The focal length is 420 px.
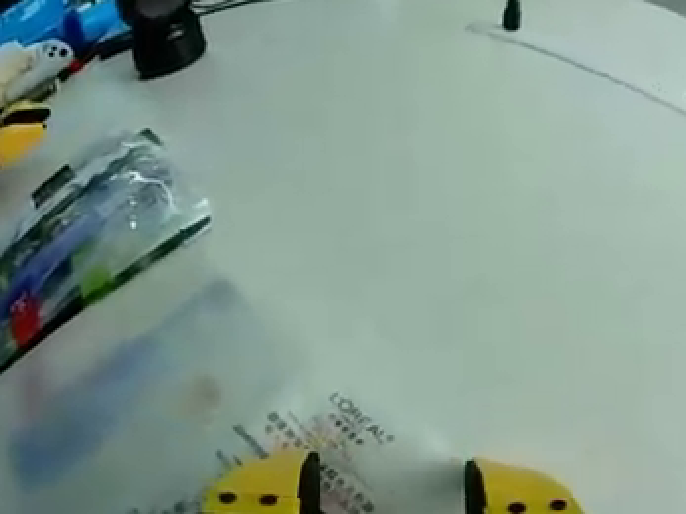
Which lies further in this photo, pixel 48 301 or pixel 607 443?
pixel 48 301

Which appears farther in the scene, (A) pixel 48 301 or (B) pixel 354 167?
(B) pixel 354 167

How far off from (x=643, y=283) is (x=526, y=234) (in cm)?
6.0

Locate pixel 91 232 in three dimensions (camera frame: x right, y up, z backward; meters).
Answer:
(-0.136, 0.013, -0.196)

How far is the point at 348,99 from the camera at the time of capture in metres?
0.28

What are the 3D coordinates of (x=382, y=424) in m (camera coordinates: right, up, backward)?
(0.012, -0.056, -0.132)

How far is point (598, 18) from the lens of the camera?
0.43m

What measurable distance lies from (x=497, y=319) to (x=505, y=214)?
0.06m

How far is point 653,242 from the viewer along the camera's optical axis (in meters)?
0.17

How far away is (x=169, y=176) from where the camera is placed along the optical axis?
0.22m

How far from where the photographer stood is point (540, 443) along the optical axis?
0.12m

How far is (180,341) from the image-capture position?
0.530 ft

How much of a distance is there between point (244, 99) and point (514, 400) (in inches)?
11.00

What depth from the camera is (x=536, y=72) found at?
298 millimetres

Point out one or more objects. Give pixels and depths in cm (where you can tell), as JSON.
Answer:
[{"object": "packet", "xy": [87, 246], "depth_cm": 19.1}, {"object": "scanner stand", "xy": [163, 8], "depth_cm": 33.8}, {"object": "clear flat sheet", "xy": [176, 433]}]

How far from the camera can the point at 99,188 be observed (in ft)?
0.72

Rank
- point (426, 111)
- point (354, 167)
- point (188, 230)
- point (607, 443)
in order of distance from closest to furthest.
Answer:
1. point (607, 443)
2. point (188, 230)
3. point (354, 167)
4. point (426, 111)

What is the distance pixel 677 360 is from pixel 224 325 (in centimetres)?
18.5
